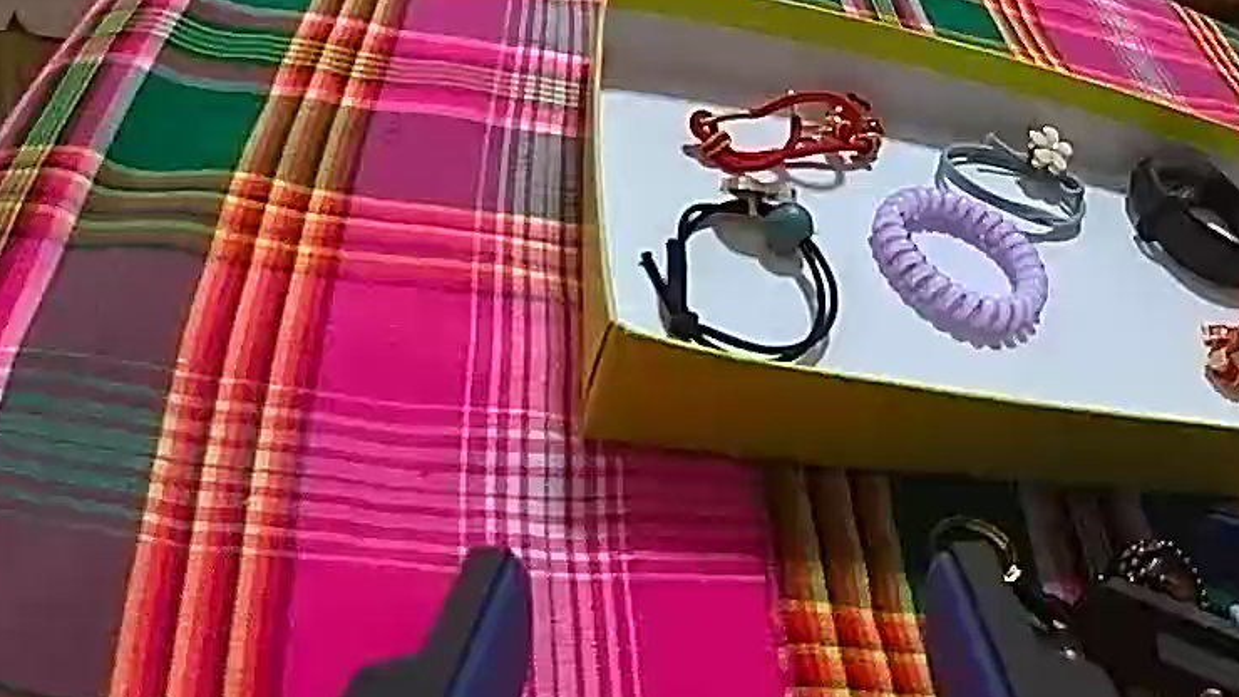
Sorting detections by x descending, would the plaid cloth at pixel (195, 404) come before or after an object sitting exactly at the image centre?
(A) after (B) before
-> A
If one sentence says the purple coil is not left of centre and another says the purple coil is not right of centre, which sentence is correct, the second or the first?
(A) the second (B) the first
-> B
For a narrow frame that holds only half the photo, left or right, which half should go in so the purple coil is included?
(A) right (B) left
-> A
